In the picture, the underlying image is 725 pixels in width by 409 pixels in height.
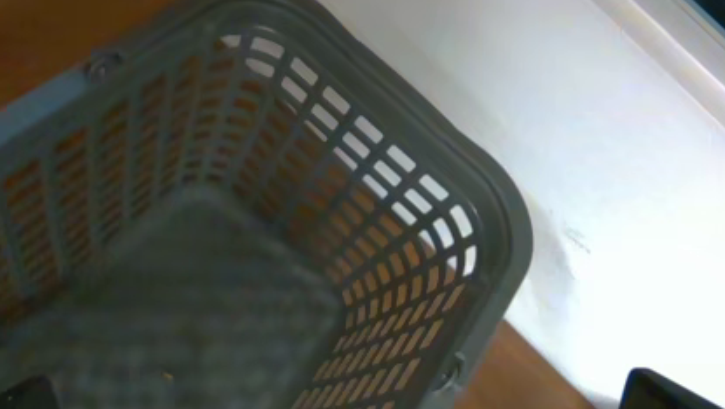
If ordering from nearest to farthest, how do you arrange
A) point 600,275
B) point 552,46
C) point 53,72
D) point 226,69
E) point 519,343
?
point 226,69 < point 552,46 < point 53,72 < point 600,275 < point 519,343

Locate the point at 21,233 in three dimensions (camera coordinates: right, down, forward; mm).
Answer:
(-229, 19, 372)

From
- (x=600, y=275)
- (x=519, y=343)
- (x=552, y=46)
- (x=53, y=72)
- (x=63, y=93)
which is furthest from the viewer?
(x=519, y=343)

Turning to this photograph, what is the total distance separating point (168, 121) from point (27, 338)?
0.221m

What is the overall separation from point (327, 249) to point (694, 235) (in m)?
0.346

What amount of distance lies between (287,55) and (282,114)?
0.062 meters

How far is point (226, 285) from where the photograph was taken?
1.859ft

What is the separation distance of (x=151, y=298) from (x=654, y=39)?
48.5 cm

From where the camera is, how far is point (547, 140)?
1.827 ft

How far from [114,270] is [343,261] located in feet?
0.724

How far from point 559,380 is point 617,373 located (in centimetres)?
7.4

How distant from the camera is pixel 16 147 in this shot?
30.6 cm

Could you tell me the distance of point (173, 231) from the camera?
1.863 ft

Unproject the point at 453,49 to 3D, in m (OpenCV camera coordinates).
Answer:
(0.088, -0.151, 0.556)

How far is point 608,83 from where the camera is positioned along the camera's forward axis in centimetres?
48.8

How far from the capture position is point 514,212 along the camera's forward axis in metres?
0.415

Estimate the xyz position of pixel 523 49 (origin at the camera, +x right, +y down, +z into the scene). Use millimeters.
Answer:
(144, -139, 515)

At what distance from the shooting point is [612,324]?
0.650 m

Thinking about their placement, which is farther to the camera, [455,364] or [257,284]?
[257,284]

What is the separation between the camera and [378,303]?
1.788ft

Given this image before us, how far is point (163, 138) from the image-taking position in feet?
1.514

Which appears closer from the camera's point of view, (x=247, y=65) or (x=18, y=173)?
(x=18, y=173)
